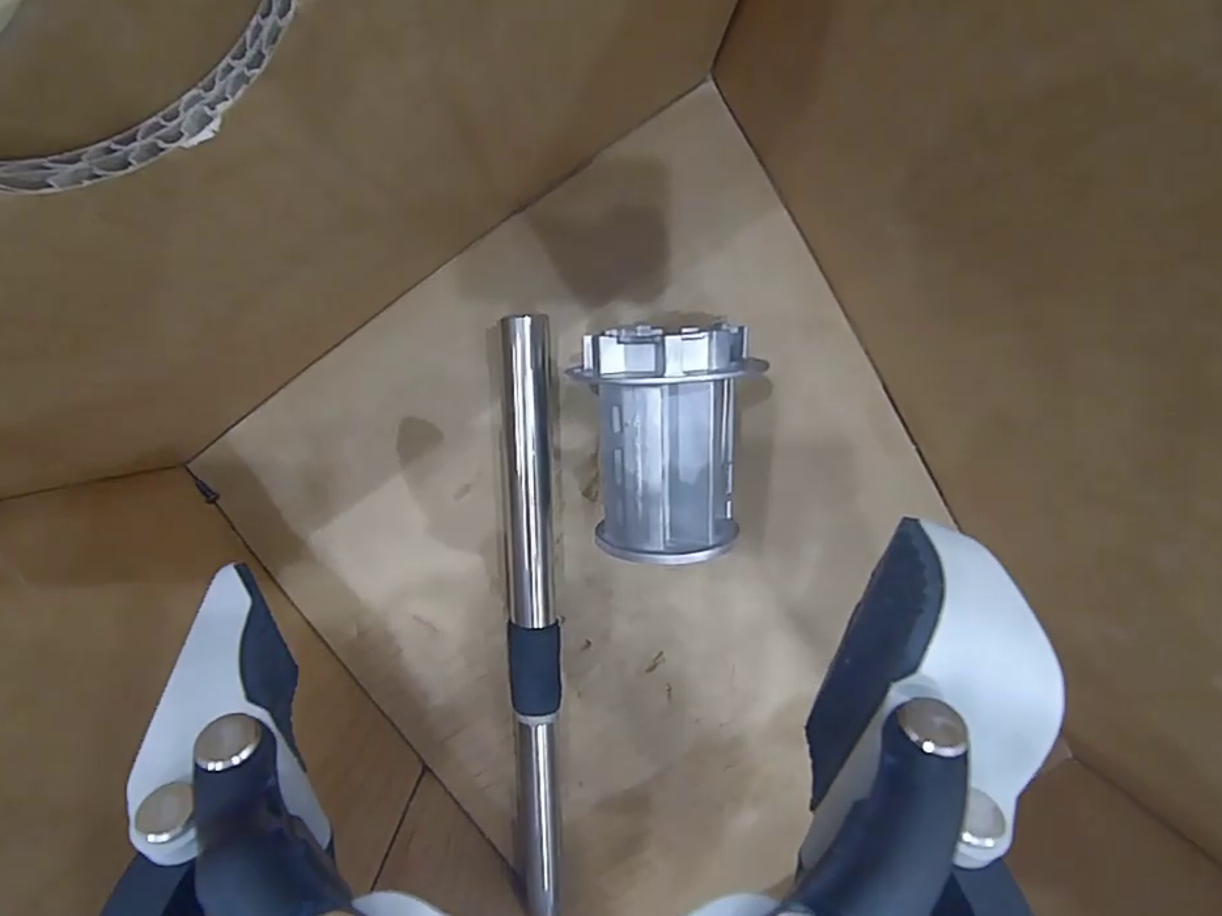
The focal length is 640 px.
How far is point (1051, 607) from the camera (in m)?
0.203
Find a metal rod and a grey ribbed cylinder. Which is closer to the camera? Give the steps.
Metal rod: pixel (526, 492), depth ~ 21.0 cm
Grey ribbed cylinder: pixel (669, 461), depth ~ 17.8 cm
Depths: 17.8 < 21.0
Closer: grey ribbed cylinder
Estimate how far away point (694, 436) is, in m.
0.176
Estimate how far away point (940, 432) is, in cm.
20.3
